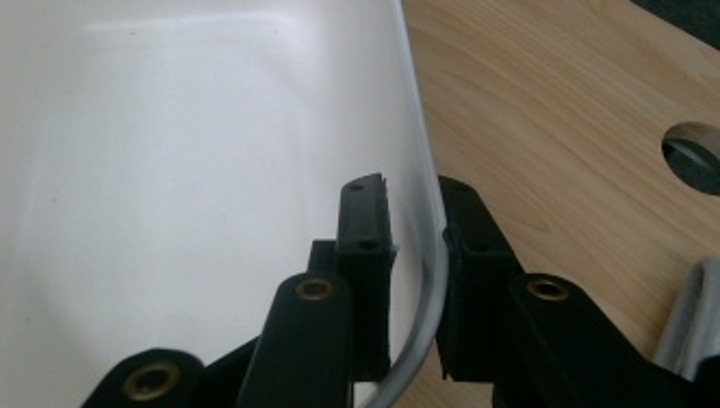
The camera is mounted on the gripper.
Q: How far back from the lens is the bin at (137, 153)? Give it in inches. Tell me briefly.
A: The z-distance from the camera to the bin at (137, 153) is 9.7 inches.
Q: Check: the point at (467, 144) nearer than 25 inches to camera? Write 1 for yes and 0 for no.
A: 1
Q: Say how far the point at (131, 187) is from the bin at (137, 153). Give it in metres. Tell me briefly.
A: The real-world distance between the point at (131, 187) and the bin at (137, 153) is approximately 0.020 metres.
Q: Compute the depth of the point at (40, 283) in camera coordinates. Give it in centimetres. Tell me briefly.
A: The point at (40, 283) lies at roughly 22.3 centimetres from the camera.
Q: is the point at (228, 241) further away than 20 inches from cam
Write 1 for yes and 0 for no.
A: 0
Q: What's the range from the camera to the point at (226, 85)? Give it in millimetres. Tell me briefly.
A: From the viewpoint of this photo, the point at (226, 85) is 259 millimetres away.
